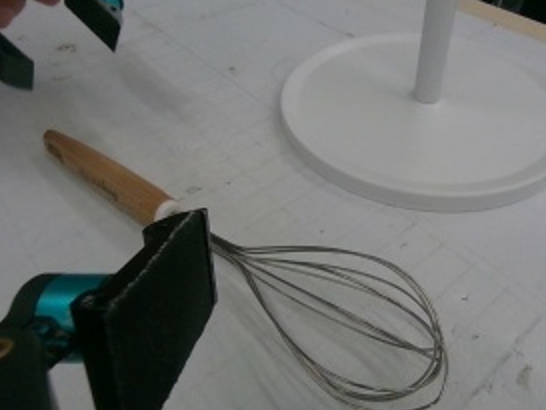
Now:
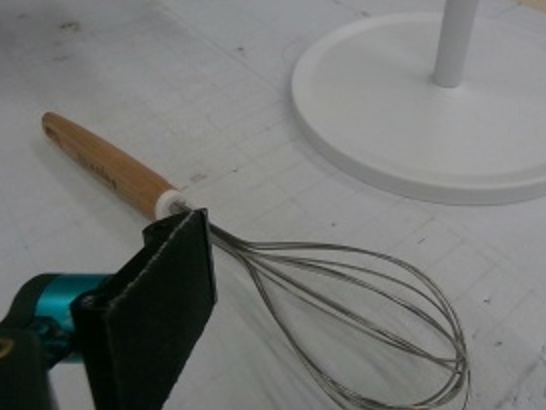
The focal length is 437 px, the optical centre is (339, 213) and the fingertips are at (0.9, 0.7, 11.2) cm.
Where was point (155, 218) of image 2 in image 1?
[154, 222]
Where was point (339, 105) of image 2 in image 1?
[325, 120]
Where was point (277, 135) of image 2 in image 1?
[267, 149]
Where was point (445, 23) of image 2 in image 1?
[423, 42]
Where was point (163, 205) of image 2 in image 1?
[161, 214]
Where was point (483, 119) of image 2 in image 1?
[460, 132]
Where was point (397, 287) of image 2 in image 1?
[382, 286]
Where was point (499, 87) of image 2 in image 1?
[475, 102]
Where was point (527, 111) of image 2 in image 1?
[500, 124]
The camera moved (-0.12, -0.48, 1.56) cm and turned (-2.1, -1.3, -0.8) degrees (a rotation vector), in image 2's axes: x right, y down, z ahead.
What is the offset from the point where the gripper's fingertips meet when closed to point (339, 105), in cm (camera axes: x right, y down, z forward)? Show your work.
In image 1: (325, 120)
Lens distortion: small
Without the rotation = (325, 120) rotated by (2.1, 1.3, 0.8) degrees = (336, 103)
Disparity in x = 336 - 339 = -3 px, too small to triangulate
Depth ~ 27.2 cm
Right of the camera = (x - centre x) * depth / focal length = (339 - 339) * 27.2 / 437 = 0.0 cm
Down from the camera = (y - centre y) * depth / focal length = (105 - 213) * 27.2 / 437 = -6.7 cm
Offset = (right, down, depth) - fingertips = (0.0, -6.7, 27.2) - (0.9, 0.7, 11.2) = (-0.9, -7.4, 16.0) cm
Between the fingers? no
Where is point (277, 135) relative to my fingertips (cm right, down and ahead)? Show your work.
In image 1: (267, 149)
Lens distortion: small
Without the rotation = (267, 149) rotated by (2.1, 1.3, 0.8) degrees = (278, 132)
Disparity in y = 132 - 135 = -3 px, too small to triangulate
Depth ~ 26.9 cm
Right of the camera = (x - centre x) * depth / focal length = (277 - 339) * 26.9 / 437 = -3.8 cm
Down from the camera = (y - centre y) * depth / focal length = (135 - 213) * 26.9 / 437 = -4.8 cm
Offset = (right, down, depth) - fingertips = (-3.8, -4.8, 26.9) - (0.9, 0.7, 11.2) = (-4.7, -5.5, 15.7) cm
Between the fingers? no
